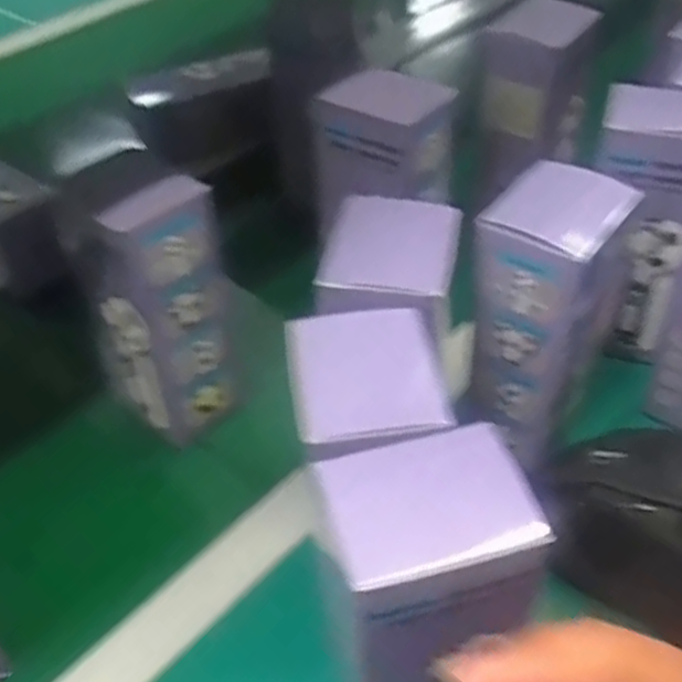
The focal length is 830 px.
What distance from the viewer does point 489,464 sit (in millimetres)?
340

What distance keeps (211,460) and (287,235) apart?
0.930 ft

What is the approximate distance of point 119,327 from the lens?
558 mm

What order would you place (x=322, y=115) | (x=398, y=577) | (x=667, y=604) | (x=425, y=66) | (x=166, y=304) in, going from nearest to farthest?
1. (x=398, y=577)
2. (x=667, y=604)
3. (x=166, y=304)
4. (x=322, y=115)
5. (x=425, y=66)

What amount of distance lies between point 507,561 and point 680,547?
184 millimetres

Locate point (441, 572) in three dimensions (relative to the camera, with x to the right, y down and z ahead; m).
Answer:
(0.038, 0.087, 0.308)

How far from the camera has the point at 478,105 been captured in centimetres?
69.3

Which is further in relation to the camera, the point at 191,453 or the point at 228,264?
the point at 228,264

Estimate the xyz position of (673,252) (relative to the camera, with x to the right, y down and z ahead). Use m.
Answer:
(0.233, -0.062, 0.580)

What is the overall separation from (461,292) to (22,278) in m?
0.415

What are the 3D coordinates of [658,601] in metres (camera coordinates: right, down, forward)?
(0.176, 0.145, 0.451)

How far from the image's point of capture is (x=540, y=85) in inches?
26.27

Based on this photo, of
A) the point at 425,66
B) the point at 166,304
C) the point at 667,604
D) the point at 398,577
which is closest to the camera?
the point at 398,577

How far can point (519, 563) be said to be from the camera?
0.313m

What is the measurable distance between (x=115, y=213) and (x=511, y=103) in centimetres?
34.7

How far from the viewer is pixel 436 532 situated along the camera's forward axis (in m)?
0.320

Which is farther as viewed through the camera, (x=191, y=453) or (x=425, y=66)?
(x=425, y=66)

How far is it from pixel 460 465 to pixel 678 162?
0.313 m

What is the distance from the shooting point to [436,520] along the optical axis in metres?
0.324

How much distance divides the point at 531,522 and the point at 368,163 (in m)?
0.355

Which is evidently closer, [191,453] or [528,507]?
[528,507]

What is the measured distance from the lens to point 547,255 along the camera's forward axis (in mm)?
450

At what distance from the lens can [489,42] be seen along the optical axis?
0.662 metres
